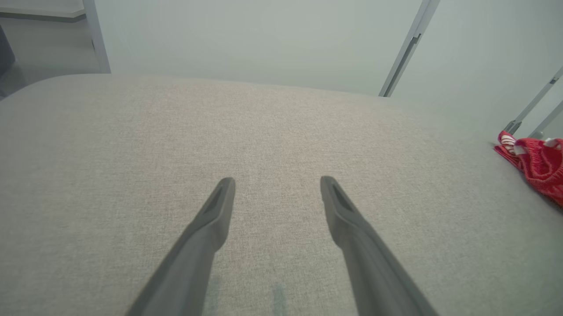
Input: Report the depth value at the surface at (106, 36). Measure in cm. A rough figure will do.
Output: Roughly 56 cm.
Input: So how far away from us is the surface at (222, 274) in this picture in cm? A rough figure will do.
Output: Roughly 15 cm.
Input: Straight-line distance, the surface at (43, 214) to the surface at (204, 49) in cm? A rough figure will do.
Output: Roughly 59 cm.
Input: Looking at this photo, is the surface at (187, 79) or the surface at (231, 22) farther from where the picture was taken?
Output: The surface at (231, 22).
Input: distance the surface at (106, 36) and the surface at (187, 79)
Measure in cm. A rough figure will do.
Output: Roughly 38 cm.
